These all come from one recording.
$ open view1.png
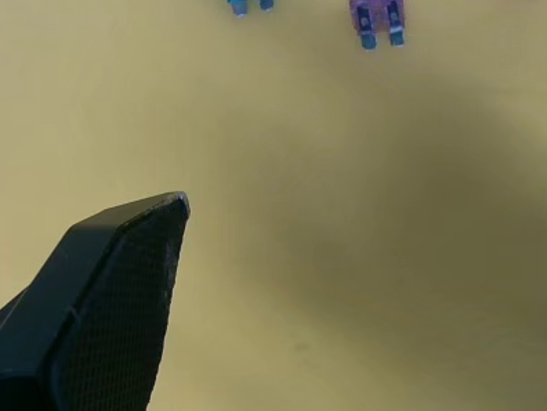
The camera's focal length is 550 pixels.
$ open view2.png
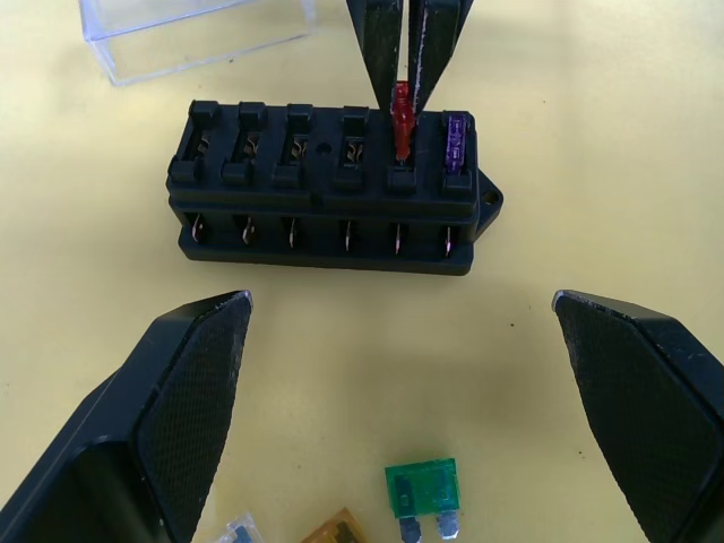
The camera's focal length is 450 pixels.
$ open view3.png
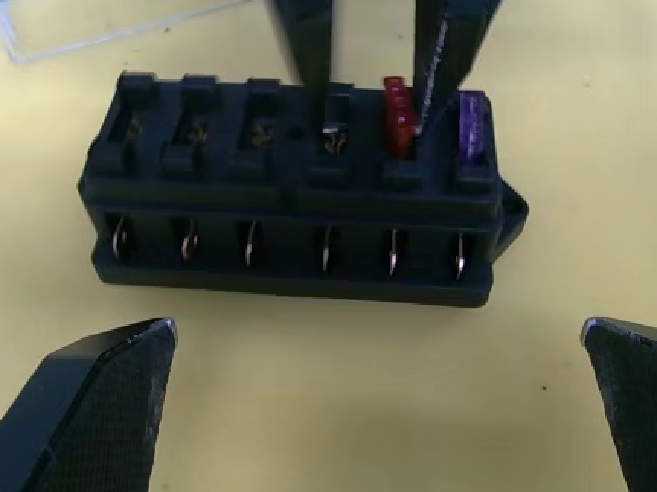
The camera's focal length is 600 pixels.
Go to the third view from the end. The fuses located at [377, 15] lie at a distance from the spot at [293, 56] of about 1.3 inches.
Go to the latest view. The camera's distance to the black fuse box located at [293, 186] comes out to 4.9 inches.
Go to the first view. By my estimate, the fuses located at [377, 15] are 7.2 inches from the camera.
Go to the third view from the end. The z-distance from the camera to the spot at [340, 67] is 7.3 inches.
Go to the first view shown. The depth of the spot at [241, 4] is 7.4 inches.
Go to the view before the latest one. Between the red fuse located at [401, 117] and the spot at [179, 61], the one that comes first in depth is the red fuse located at [401, 117].
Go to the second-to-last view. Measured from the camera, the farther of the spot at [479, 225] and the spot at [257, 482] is the spot at [479, 225].
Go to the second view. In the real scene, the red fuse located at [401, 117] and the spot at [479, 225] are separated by 1.6 inches, point to point.
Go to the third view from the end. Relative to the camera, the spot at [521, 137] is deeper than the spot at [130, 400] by 3.6 inches.
